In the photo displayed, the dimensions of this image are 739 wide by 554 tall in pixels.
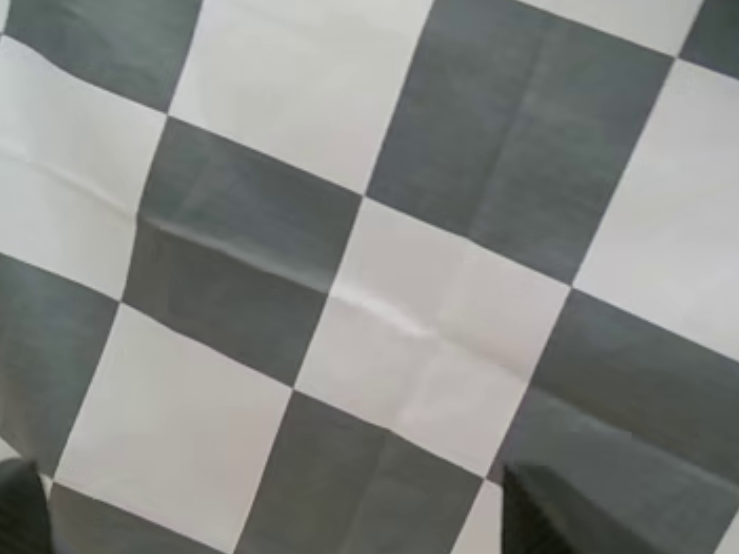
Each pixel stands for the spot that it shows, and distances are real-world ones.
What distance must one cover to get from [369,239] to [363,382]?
0.11 metres

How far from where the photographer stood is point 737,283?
19.90 inches

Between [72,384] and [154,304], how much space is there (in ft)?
0.33

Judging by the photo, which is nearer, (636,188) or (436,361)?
(636,188)

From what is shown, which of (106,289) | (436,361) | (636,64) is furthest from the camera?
(106,289)

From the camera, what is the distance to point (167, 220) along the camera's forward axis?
24.09 inches

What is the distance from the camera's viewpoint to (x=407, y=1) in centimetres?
53.7

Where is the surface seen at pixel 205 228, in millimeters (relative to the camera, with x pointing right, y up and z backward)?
(-122, 36, -607)

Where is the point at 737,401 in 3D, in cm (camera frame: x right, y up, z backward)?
(23.4, -7.9, -51.7)

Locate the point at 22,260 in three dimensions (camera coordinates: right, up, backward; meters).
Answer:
(-0.276, 0.013, -0.646)

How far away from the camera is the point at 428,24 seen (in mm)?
536

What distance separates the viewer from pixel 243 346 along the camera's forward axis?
62.0 cm

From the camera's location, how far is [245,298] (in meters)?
0.61

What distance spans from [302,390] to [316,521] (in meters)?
0.11

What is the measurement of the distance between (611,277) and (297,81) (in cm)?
25.1

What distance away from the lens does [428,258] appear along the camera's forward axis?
0.57m

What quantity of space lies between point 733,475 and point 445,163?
27.8 cm

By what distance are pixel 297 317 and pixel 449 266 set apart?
0.395 ft

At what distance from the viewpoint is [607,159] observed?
51.9 centimetres

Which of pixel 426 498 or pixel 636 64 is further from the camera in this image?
pixel 426 498

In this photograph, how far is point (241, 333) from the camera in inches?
24.34

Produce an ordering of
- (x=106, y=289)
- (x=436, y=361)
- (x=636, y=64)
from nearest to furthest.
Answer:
1. (x=636, y=64)
2. (x=436, y=361)
3. (x=106, y=289)
